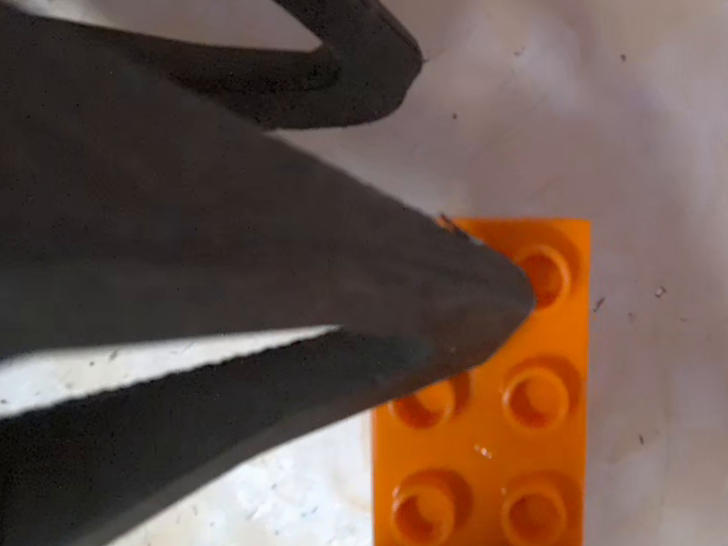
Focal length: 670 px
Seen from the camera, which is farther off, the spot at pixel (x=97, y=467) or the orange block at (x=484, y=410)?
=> the orange block at (x=484, y=410)
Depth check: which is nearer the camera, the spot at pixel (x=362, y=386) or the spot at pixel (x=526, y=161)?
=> the spot at pixel (x=362, y=386)
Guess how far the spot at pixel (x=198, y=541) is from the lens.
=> about 16.4 centimeters
